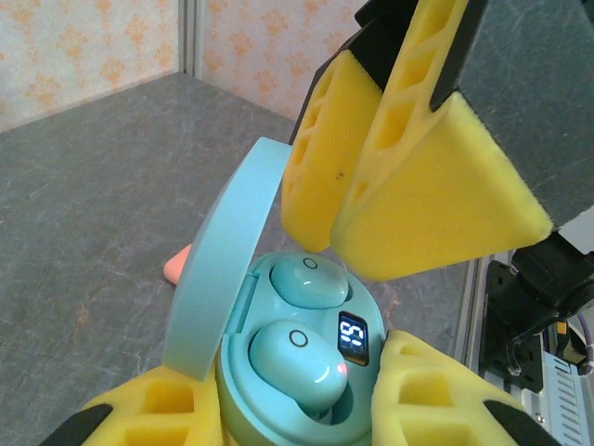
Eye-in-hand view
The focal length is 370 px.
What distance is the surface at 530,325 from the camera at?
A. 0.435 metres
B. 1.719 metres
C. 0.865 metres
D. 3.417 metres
A.
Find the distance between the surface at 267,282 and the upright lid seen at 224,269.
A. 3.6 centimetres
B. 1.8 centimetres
A.
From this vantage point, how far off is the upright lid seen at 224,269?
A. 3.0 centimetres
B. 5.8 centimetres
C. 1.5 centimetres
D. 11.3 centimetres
B.
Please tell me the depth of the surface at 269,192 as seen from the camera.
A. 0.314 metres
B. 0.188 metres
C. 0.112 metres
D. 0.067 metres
D.
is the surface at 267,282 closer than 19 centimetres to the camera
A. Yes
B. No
A.
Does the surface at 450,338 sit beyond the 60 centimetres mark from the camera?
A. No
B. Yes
A.
